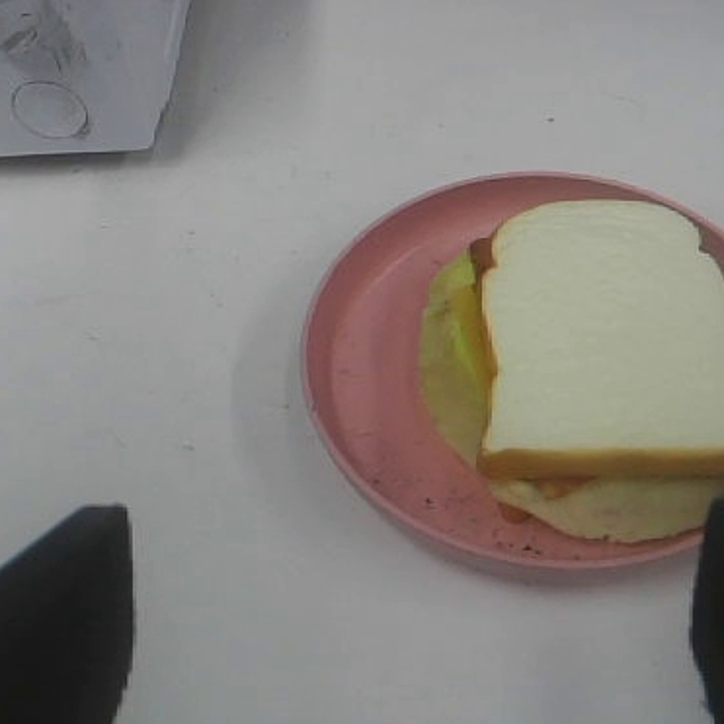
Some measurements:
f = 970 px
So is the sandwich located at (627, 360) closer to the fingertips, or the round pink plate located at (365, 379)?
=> The sandwich.
